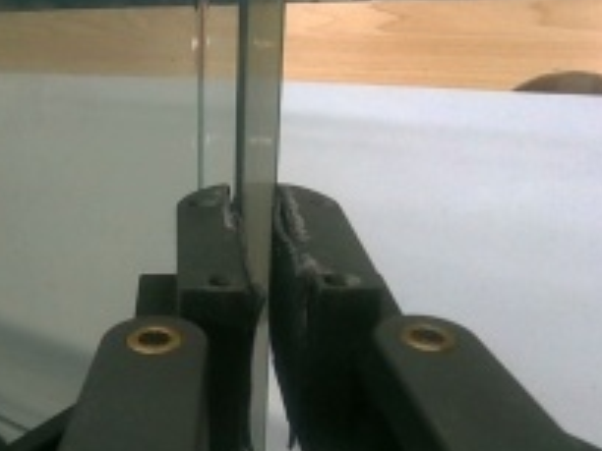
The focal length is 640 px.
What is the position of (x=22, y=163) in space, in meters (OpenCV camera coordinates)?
(-0.064, -0.015, 0.141)

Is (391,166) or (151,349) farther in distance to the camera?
(391,166)

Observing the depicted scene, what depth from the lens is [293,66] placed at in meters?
0.34

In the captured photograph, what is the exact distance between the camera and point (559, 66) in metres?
0.30

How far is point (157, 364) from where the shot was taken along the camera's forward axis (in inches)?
2.56

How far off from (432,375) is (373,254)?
153mm

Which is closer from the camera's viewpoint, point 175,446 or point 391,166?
point 175,446

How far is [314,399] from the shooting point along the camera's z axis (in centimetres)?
7.8

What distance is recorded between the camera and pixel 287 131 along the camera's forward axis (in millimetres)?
272

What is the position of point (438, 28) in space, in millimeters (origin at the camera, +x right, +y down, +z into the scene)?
(67, -99, 339)

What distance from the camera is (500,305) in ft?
0.65

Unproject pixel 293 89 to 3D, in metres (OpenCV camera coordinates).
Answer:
(-0.004, -0.060, 0.292)

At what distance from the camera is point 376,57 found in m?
0.33

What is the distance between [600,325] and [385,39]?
0.20 meters

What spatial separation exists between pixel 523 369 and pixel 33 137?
14.0 cm

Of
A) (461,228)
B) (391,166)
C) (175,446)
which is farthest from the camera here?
(391,166)

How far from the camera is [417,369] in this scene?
6.7 centimetres

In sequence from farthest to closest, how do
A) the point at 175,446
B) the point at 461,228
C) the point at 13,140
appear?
the point at 461,228 > the point at 13,140 > the point at 175,446

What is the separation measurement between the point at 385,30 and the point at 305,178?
5.25 inches

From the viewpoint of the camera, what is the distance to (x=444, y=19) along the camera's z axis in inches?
13.50
